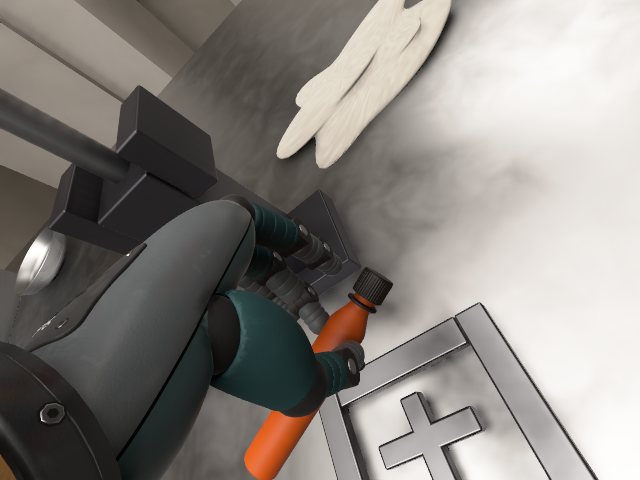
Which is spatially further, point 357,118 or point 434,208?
point 357,118

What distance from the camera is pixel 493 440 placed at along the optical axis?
23.0 cm

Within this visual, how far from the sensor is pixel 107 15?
156.8cm

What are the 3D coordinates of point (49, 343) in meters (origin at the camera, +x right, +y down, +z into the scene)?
(-0.058, 0.022, 0.076)

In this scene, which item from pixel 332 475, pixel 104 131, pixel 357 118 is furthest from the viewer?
pixel 104 131

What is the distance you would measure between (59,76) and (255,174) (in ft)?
5.440

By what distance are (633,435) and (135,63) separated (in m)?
2.002

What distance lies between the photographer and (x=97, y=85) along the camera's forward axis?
62.28 inches

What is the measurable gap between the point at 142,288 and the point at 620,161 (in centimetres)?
30.7

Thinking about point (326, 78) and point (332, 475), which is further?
point (326, 78)

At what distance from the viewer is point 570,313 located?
23.1 centimetres

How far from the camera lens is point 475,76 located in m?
0.347

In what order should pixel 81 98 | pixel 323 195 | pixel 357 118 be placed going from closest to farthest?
pixel 323 195
pixel 357 118
pixel 81 98

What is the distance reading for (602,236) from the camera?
0.776 feet

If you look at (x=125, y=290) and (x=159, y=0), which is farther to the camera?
(x=159, y=0)

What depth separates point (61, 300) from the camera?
78.1 centimetres

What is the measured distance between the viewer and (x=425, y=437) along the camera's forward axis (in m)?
0.243

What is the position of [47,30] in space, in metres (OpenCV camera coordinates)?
(-1.126, -0.866, 1.458)

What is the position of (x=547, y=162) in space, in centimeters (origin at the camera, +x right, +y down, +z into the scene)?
(17.8, -6.0, 27.6)

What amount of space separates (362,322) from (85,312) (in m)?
0.135

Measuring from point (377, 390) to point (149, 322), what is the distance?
0.782ft

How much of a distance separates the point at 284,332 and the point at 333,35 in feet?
1.772

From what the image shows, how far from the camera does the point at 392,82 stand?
40.0 centimetres
